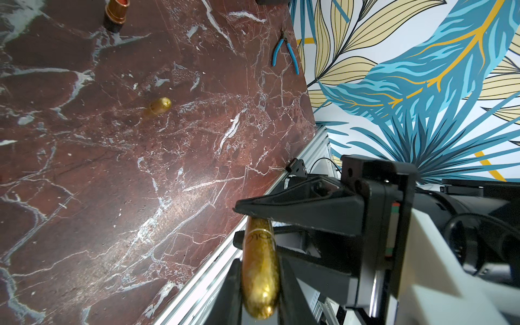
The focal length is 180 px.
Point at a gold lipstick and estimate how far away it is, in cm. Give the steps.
Position in the image: (260, 267)
Edge pixels: (241, 268), (279, 268)
Apparent size = 279 - 241 = 38 px
True size ≈ 1.7 cm
Depth = focal length · true size / apparent size = 180 · 1.7 / 38 = 8.1 cm
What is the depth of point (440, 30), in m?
0.42
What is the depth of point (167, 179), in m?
0.31
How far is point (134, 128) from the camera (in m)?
0.27
